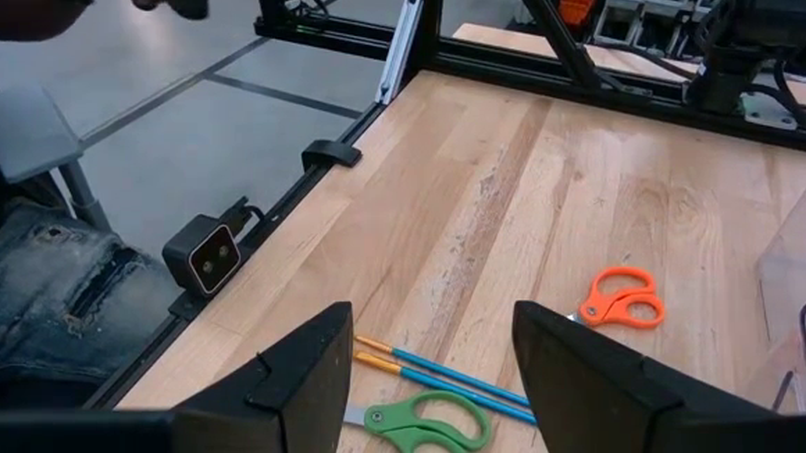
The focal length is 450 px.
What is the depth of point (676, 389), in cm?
6.3
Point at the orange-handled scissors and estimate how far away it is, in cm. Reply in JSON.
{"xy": [603, 309], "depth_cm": 34.3}
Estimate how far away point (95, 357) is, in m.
0.591
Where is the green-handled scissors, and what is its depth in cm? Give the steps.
Position in the image: (391, 420)
Edges: (398, 449), (442, 391)
Apparent size = √((442 − 398)² + (449 − 391)²) = 73 px
Actual size ≈ 4.7 cm
Depth = focal length × actual size ÷ apparent size = 450 × 4.7 ÷ 73 = 29.0 cm
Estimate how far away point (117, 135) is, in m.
2.000
